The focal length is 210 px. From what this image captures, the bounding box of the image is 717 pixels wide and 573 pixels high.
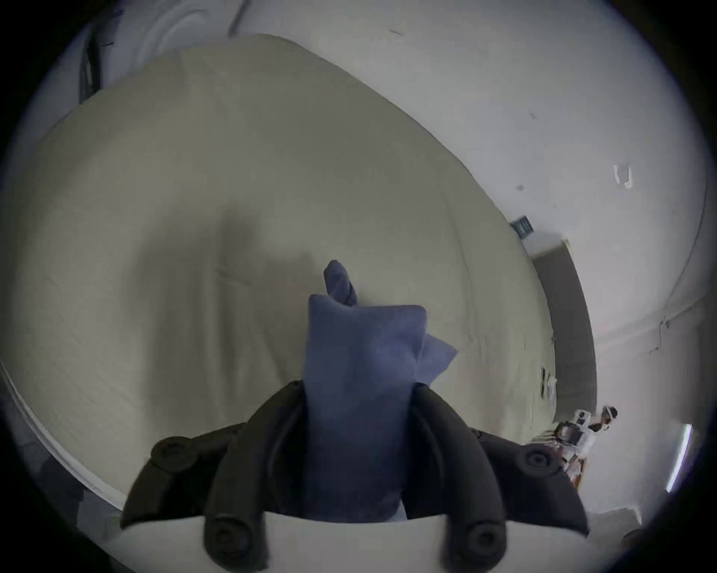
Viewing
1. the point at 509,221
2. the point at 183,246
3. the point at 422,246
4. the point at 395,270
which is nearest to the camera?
the point at 183,246

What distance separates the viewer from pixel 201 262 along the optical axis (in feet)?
0.484

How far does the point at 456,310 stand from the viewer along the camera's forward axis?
335 millimetres

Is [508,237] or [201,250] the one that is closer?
[201,250]

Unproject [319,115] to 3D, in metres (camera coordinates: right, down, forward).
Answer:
(-0.075, -0.327, 0.313)

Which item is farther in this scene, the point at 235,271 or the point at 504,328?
the point at 504,328

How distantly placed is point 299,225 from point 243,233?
0.201 ft

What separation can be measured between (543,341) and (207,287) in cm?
120.7

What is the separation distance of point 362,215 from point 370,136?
25.4 centimetres

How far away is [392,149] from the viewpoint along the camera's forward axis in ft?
1.367

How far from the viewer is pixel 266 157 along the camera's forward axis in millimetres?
218

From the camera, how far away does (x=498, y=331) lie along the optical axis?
1.394ft

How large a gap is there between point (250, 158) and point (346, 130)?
0.759 feet

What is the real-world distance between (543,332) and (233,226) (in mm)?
1246

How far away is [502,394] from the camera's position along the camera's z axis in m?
0.373

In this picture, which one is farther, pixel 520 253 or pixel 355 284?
pixel 520 253

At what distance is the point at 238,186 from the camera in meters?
0.187

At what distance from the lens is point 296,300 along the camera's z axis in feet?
0.620

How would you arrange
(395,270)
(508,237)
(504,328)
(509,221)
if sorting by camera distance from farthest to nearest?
(509,221), (508,237), (504,328), (395,270)

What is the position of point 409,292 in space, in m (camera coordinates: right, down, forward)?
(0.067, 0.007, 0.280)

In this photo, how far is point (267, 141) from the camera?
0.226 m

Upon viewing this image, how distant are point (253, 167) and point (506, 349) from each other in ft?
2.038

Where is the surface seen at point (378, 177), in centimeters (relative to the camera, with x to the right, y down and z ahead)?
(3.4, -19.1, 33.5)
